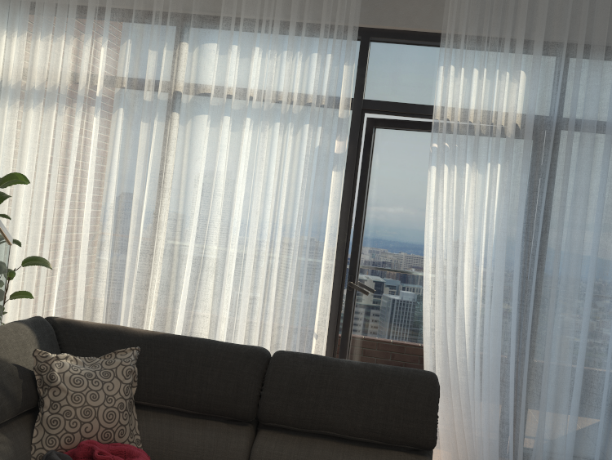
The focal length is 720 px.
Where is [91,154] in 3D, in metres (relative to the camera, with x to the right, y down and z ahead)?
(-1.32, -0.46, 4.43)

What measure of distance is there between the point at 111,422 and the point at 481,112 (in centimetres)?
279

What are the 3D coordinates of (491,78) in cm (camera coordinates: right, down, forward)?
(105, -86, 412)

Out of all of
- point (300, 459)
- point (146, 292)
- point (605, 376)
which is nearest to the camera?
point (300, 459)

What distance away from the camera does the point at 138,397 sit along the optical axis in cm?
267

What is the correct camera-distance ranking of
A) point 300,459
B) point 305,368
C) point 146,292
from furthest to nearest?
point 146,292 > point 305,368 > point 300,459

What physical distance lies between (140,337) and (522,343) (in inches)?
89.4

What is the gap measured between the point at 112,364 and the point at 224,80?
2.23m

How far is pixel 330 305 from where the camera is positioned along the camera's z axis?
449cm

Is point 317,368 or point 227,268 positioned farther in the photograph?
point 227,268

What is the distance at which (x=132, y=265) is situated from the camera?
439cm

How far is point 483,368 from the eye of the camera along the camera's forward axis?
405cm

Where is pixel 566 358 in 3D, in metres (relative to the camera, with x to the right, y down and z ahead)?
(1.45, 0.71, 4.07)

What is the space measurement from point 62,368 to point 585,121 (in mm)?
3078

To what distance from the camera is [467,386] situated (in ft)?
13.0

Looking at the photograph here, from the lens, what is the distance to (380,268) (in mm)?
4684

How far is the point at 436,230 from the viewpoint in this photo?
408cm

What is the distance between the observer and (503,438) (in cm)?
408

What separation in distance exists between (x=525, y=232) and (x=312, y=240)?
1.23 m

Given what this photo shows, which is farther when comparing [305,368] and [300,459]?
[305,368]

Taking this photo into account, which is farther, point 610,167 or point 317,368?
point 610,167

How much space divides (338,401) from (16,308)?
2.69m

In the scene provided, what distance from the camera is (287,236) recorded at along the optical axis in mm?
4373
